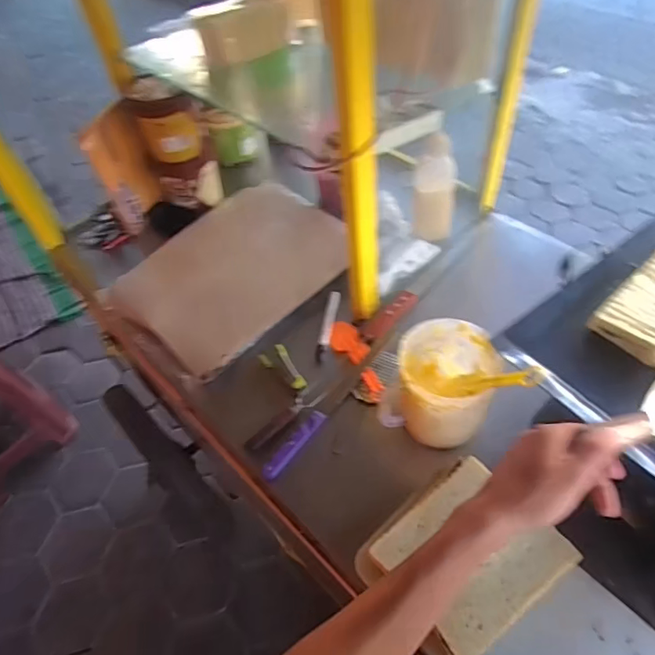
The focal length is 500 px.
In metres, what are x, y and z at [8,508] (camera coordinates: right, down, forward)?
(-0.974, 0.554, 1.512)

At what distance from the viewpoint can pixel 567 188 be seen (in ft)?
7.888

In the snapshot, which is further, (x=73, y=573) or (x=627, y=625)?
(x=73, y=573)

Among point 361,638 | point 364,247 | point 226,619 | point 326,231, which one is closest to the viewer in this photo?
point 361,638

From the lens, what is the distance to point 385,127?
0.684 m

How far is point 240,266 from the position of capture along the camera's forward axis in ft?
3.097

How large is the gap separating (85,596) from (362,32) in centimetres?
146.6

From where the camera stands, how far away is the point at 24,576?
53.78 inches

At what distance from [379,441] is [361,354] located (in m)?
0.145

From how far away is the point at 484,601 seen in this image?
21.28 inches

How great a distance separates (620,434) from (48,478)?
163.4 cm

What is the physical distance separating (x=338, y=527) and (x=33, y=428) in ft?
4.297

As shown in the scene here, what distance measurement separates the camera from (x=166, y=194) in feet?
3.404

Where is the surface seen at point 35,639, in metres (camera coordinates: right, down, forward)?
(-0.741, 0.792, 1.257)

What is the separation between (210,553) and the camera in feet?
4.505

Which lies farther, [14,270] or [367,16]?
[14,270]

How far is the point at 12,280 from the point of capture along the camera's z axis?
2105 mm

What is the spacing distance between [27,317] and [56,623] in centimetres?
119.8

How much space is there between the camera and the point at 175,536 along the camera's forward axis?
1.404 m

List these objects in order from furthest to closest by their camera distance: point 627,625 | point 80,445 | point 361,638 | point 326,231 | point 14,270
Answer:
point 14,270, point 80,445, point 326,231, point 627,625, point 361,638

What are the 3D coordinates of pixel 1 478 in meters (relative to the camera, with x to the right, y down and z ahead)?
(-1.018, 0.472, 1.550)

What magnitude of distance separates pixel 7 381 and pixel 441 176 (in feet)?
4.322

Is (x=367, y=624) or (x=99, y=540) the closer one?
(x=367, y=624)
